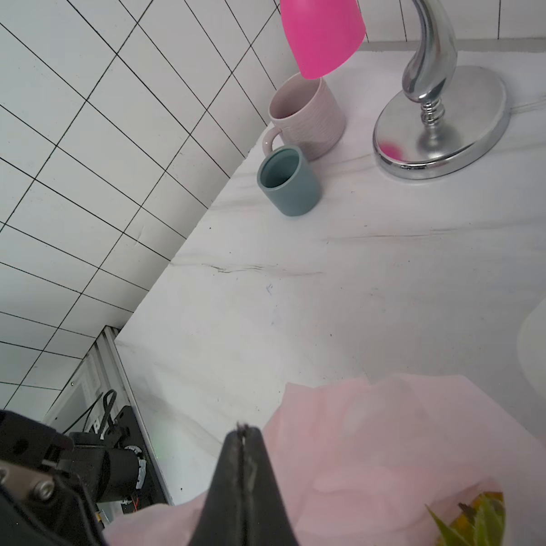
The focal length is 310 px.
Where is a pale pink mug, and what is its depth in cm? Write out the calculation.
Location: (307, 116)
Edge pixels: (269, 112), (345, 126)
Span in pixels = √((345 - 269)² + (126 - 112)²) = 77 px
True span ≈ 12.1 cm
Distance = focal length × true span / span in pixels = 310 × 12.1 / 77 = 48.7 cm
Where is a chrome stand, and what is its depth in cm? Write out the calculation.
Location: (428, 139)
Edge pixels: (402, 83), (508, 116)
Span in pixels = √((508 - 402)² + (116 - 83)²) = 111 px
True span ≈ 12.2 cm
Distance = focal length × true span / span in pixels = 310 × 12.2 / 111 = 34.1 cm
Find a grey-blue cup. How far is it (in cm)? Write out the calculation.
Location: (289, 183)
Edge pixels: (271, 153), (306, 212)
Span in pixels = √((306 - 271)² + (212 - 153)²) = 69 px
True span ≈ 9.8 cm
Distance = focal length × true span / span in pixels = 310 × 9.8 / 69 = 44.0 cm
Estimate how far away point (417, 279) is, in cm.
34.2
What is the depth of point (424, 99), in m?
0.35
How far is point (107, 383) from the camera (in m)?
0.58
